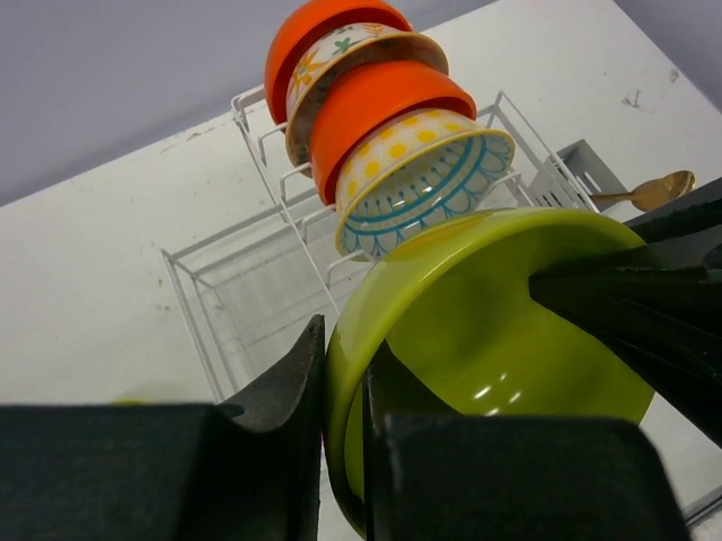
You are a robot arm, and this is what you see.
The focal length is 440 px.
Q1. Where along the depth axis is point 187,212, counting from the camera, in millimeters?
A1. Looks like 580 millimeters.

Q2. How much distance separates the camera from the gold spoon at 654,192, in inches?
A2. Estimated at 15.8 inches.

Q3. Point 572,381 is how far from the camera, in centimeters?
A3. The depth is 16.4 centimeters.

